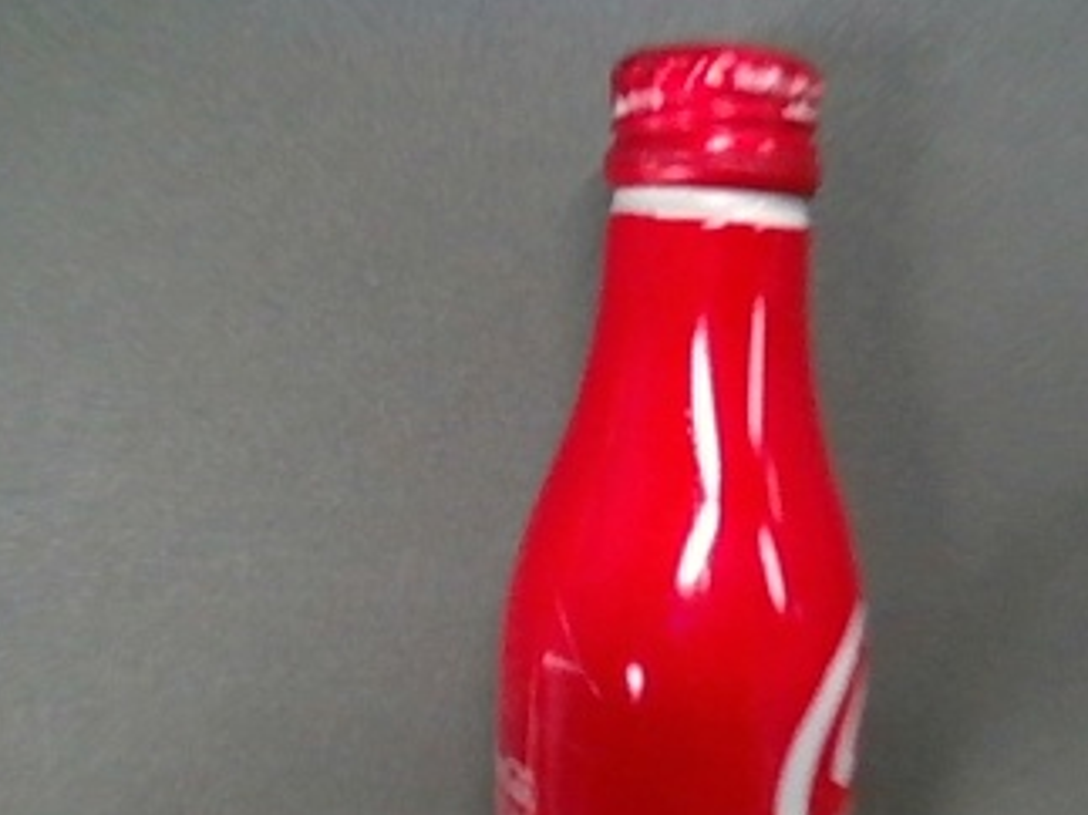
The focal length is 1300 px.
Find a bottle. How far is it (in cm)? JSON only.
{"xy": [685, 668], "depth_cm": 15.1}
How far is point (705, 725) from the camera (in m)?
0.152
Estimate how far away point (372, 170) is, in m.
0.193
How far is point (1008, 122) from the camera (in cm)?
19.0
